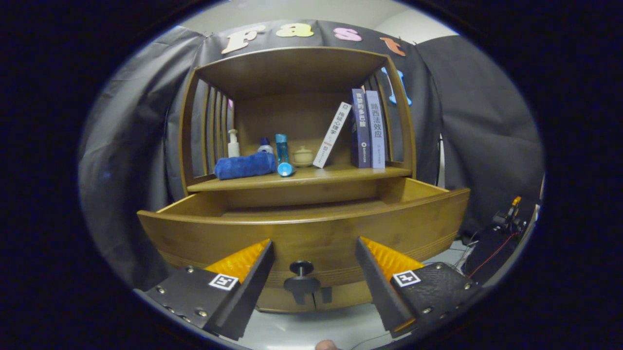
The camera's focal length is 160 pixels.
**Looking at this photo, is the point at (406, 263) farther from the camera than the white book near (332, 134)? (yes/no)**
No

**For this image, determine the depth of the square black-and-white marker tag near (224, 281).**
It's 6.1 cm away.

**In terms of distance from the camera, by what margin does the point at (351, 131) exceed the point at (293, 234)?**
My estimate is 35.7 cm.

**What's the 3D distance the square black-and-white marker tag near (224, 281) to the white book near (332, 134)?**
47.5 cm or so.

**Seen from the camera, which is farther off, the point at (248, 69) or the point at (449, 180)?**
Farther: the point at (449, 180)

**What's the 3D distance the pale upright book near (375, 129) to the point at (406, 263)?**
roughly 38.0 cm

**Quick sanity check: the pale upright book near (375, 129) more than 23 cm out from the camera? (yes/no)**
Yes

